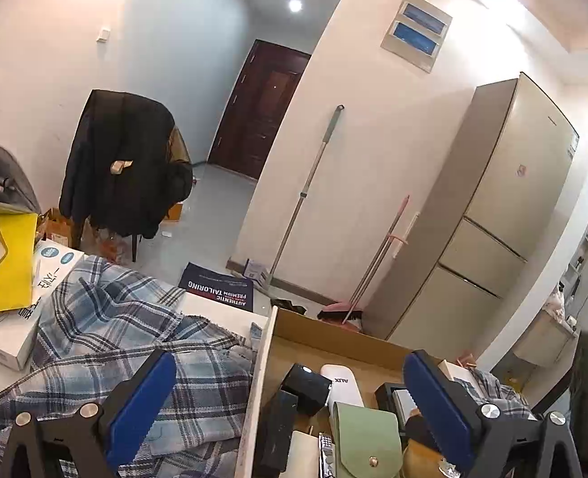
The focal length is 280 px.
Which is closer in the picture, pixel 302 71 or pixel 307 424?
pixel 307 424

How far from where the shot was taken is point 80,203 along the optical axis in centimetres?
102.5

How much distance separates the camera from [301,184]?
1554 millimetres

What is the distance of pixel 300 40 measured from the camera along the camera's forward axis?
132.79 inches

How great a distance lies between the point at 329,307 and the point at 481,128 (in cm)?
131.4

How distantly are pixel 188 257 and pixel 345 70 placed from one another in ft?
4.838

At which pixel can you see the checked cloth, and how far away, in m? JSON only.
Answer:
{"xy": [109, 327], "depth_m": 0.197}

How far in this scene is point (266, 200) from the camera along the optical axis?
5.253ft

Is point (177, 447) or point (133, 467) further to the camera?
point (177, 447)

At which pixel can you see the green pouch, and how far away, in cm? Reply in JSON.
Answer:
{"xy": [369, 453], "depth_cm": 16.1}

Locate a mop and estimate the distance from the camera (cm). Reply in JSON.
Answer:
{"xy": [303, 192], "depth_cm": 152.7}

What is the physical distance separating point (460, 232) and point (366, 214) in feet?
1.967

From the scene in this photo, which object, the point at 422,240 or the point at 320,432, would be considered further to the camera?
the point at 422,240

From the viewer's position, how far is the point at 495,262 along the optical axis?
109.5 cm

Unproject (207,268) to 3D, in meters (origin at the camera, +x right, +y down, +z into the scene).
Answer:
(-0.543, 0.177, 1.664)

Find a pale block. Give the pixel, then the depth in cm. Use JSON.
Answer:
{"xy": [301, 462], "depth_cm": 15.1}

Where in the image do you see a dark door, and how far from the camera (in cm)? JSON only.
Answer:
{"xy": [258, 112], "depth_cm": 380.1}

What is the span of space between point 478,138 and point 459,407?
1488 millimetres

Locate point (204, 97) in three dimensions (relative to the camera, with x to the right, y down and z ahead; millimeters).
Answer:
(-1093, -1784, 2998)

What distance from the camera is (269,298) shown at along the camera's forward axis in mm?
1647

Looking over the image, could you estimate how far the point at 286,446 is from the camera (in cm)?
15.2

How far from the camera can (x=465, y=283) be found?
3.780 feet

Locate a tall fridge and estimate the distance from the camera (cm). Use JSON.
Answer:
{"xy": [492, 201], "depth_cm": 101.0}
